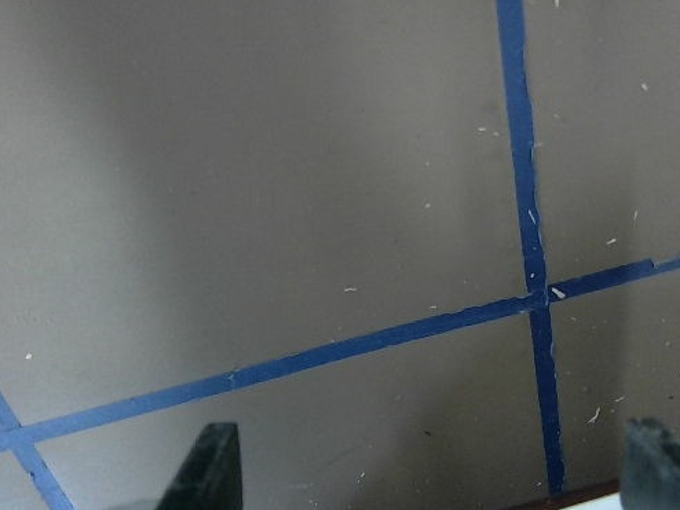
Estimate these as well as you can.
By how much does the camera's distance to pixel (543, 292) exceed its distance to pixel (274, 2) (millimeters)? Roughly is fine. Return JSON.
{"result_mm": 61}
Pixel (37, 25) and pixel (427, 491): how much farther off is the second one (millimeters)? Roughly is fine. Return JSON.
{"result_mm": 110}
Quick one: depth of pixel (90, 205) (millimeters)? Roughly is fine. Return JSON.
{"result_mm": 250}
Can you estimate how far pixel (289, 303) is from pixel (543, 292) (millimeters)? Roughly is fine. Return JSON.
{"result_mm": 113}
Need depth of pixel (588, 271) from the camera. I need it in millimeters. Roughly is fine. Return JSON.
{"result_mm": 282}
